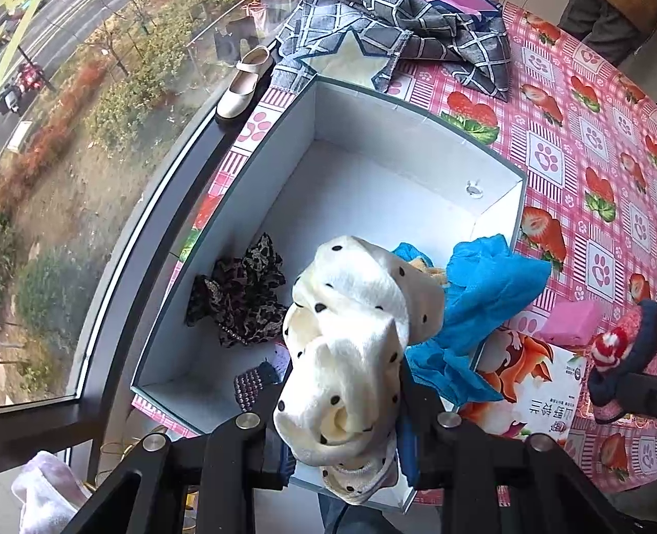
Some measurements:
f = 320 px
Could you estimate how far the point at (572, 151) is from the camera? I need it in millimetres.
roughly 345 mm

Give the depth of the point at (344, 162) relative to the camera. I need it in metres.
roughly 0.314 m

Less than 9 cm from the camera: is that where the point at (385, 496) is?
no

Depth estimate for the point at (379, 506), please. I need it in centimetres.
roughly 15.5 cm

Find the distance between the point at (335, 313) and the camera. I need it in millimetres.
roughly 81 mm

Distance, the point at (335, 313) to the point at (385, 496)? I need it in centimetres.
roughly 16.1 cm

